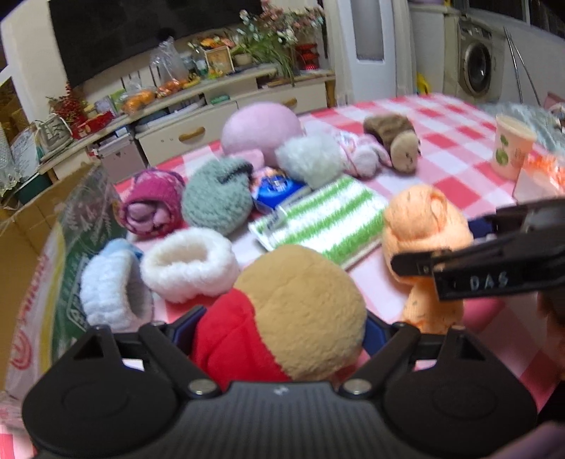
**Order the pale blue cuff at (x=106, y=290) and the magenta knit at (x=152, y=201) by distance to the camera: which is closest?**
the pale blue cuff

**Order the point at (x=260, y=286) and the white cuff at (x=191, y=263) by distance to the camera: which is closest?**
the point at (x=260, y=286)

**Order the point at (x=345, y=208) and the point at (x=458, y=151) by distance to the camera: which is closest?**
the point at (x=345, y=208)

